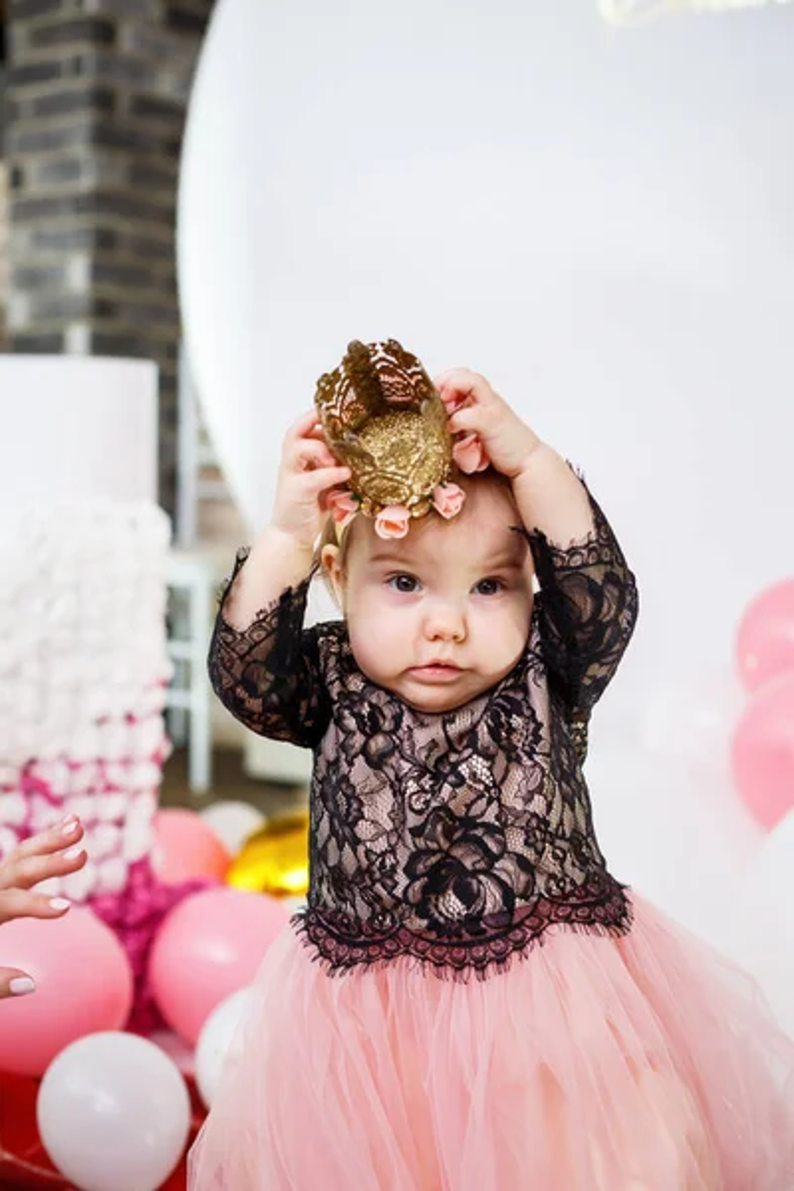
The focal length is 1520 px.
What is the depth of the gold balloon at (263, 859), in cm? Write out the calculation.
Opposite edges: (280, 815), (280, 898)
True span: about 16.4 cm
Span in the image = 898 - 815 = 83 px
Depth = focal length * true span / span in the image = 1520 * 16.4 / 83 = 300.3 cm
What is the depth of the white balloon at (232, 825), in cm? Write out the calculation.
Opposite edges: (201, 810), (236, 853)
True span: about 13.1 cm
Span in the image = sqrt((236 - 201)^2 + (853 - 810)^2) = 55 px
Depth = focal length * true span / span in the image = 1520 * 13.1 / 55 = 362.0 cm
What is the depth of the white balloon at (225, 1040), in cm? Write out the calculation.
Opposite edges: (249, 986), (202, 1102)
True span: about 18.1 cm
Span in the image = sqrt((249 - 202)^2 + (1102 - 986)^2) = 125 px
Depth = focal length * true span / span in the image = 1520 * 18.1 / 125 = 220.1 cm
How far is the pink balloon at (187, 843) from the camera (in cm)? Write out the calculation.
Opposite edges: (153, 858), (231, 858)
True span: about 16.2 cm
Span in the image = 231 - 153 = 78 px
Depth = focal length * true span / span in the image = 1520 * 16.2 / 78 = 315.7 cm
